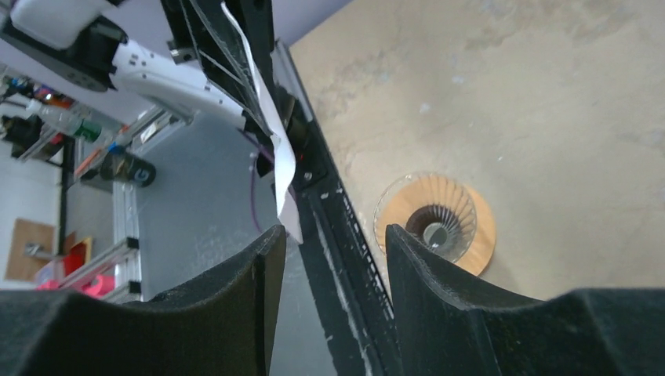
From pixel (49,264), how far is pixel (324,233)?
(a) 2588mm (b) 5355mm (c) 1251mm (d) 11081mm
(a) 2588mm
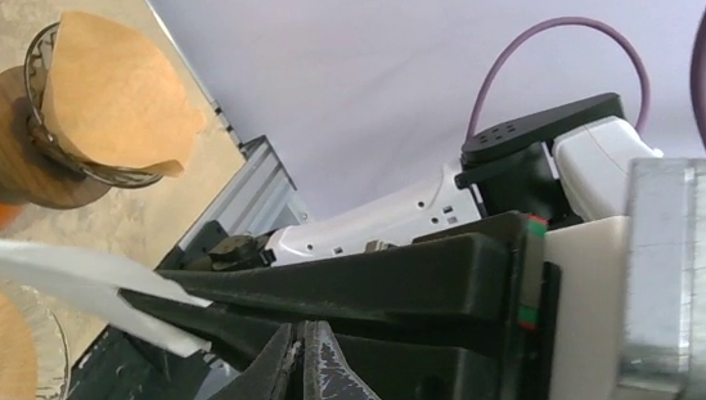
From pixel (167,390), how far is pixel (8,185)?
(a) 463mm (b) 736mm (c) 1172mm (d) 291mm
(d) 291mm
